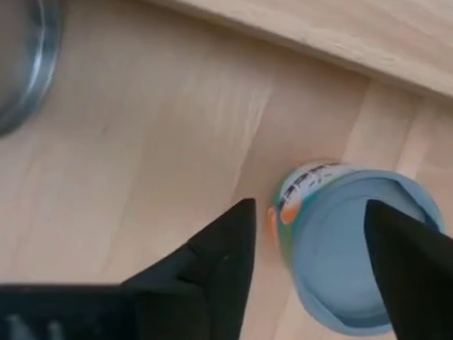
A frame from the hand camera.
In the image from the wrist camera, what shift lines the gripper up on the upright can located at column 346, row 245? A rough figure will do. Right: 1 in, then down: 1 in
